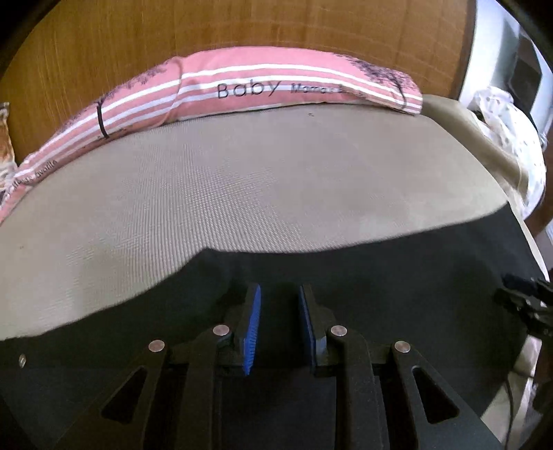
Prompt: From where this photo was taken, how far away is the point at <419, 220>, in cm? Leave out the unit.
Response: 19.5

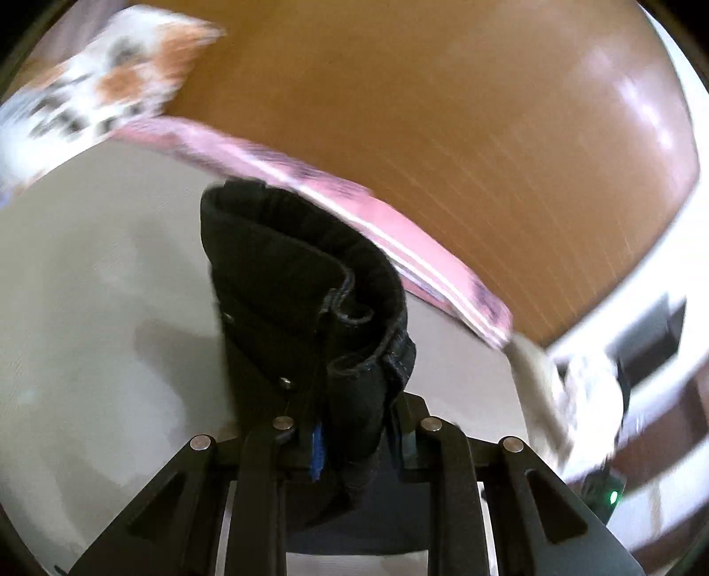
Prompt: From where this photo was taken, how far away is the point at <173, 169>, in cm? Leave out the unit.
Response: 34.8

